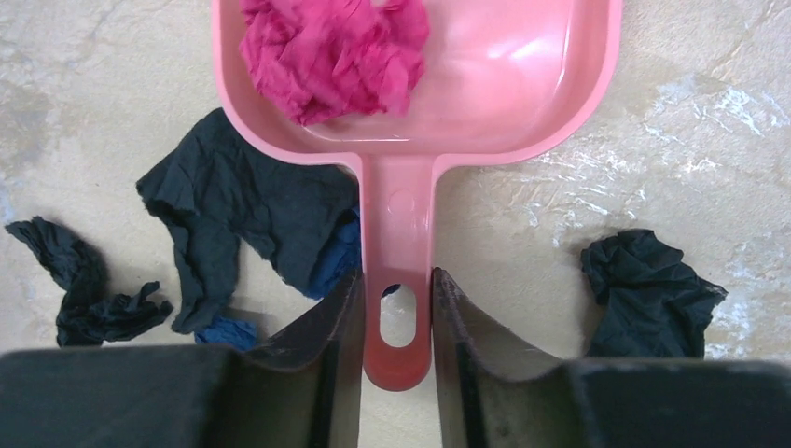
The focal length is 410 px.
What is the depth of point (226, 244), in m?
0.186
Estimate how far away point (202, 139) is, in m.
0.165
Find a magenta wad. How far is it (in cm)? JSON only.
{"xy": [336, 50], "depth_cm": 14.1}
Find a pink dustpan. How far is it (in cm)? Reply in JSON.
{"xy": [522, 84], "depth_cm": 15.7}
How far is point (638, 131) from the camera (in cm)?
15.2
